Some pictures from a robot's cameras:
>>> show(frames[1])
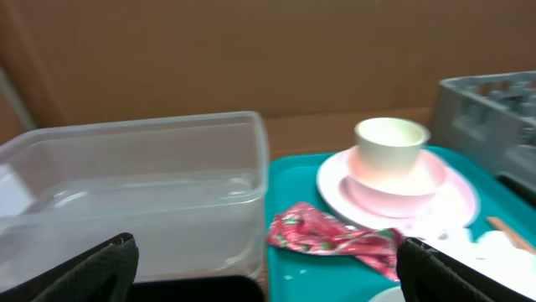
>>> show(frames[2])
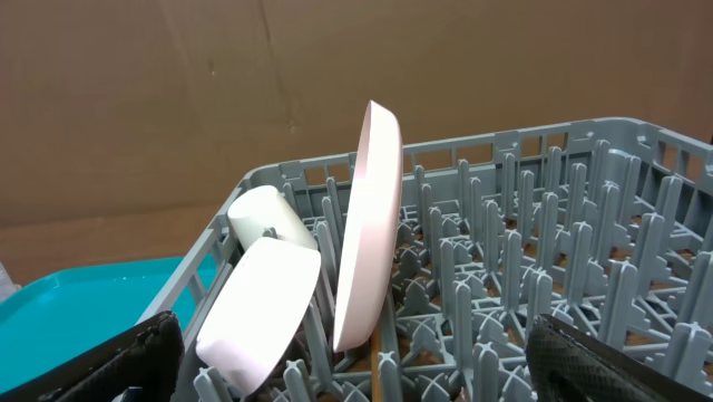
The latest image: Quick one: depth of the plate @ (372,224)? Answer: Looks like 20 centimeters.
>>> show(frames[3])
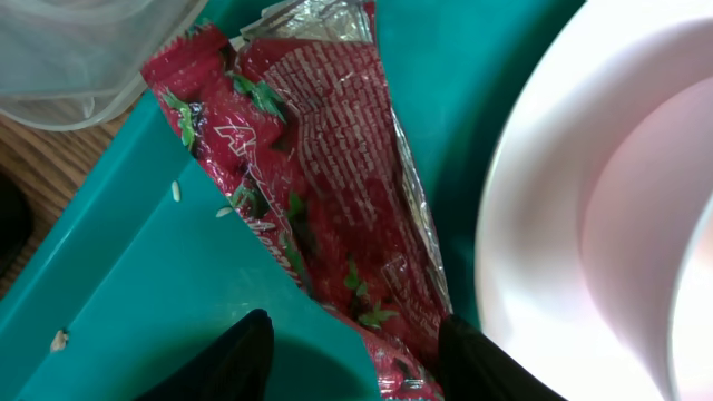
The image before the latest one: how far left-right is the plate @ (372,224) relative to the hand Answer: For the plate @ (372,224): 1 centimeter right.
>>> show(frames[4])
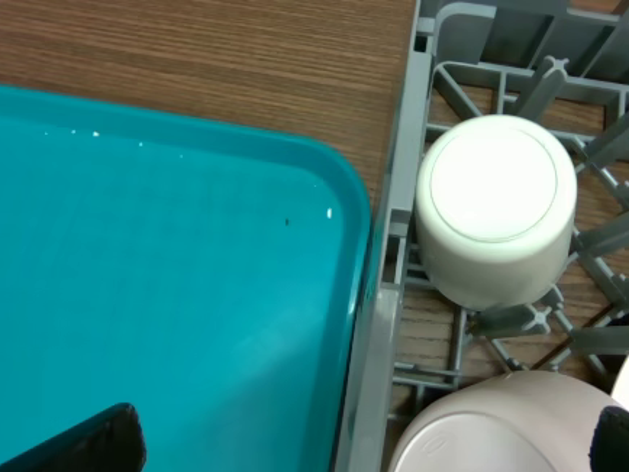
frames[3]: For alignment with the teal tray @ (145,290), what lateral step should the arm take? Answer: About 7 centimeters left, I think.
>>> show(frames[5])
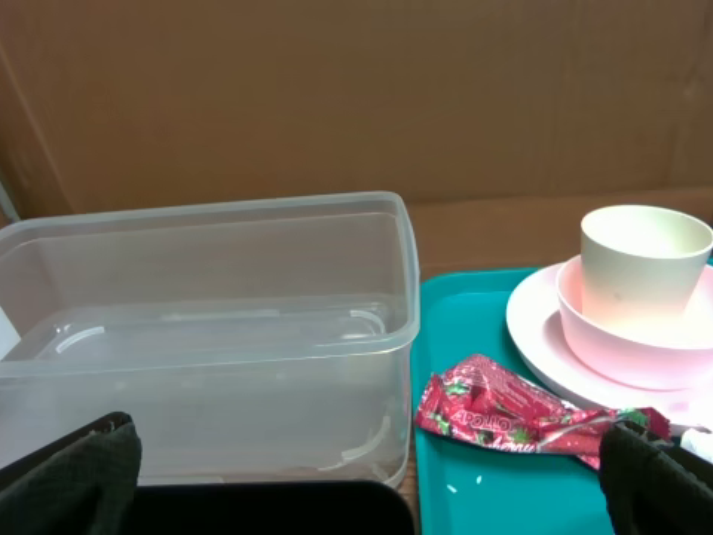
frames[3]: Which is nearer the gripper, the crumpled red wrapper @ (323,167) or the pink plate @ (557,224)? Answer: That's the crumpled red wrapper.
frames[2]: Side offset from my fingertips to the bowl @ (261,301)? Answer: Something like 6 centimeters left.
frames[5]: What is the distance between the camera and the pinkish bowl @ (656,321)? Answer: 30 centimeters from the camera.
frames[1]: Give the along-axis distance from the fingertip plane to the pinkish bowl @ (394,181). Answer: It's 20 centimeters.
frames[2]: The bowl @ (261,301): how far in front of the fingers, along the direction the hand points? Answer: 12 centimeters forward.
